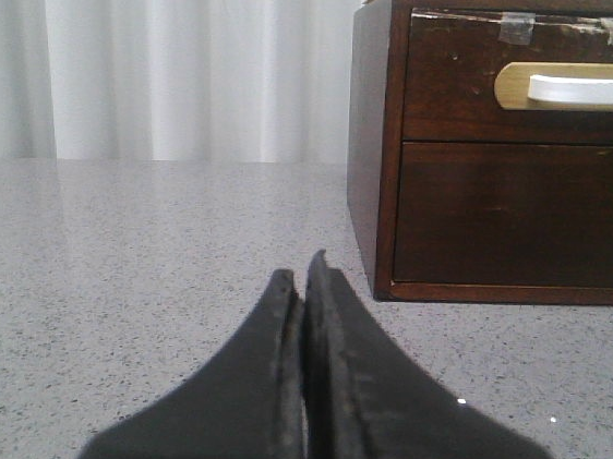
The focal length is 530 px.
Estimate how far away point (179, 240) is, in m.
0.492
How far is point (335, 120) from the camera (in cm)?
80.2
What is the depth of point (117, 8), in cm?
74.3
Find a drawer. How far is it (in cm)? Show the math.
Pixel: (494, 214)
Edge pixels: (525, 286), (528, 145)
Span in pixels = √((528 - 525)² + (286 - 145)²) = 141 px
True span ≈ 10.0 cm
Depth = focal length · true span / span in pixels = 530 · 10.0 / 141 = 37.6 cm
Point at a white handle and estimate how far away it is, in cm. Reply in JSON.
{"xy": [590, 92], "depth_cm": 30.8}
